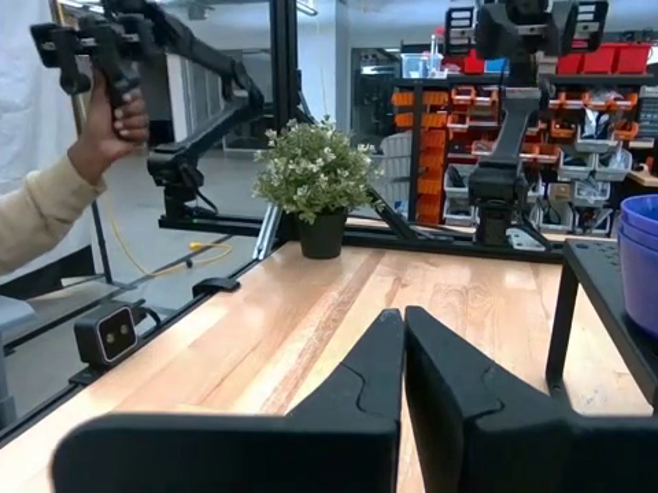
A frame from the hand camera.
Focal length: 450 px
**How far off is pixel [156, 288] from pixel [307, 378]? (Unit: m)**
My estimate is 2.63 metres.

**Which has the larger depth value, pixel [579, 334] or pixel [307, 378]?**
Looks like pixel [579, 334].

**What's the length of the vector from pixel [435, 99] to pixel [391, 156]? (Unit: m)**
About 0.55 metres, straight-line.

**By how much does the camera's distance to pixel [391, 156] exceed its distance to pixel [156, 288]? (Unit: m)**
Looks like 0.64 metres.

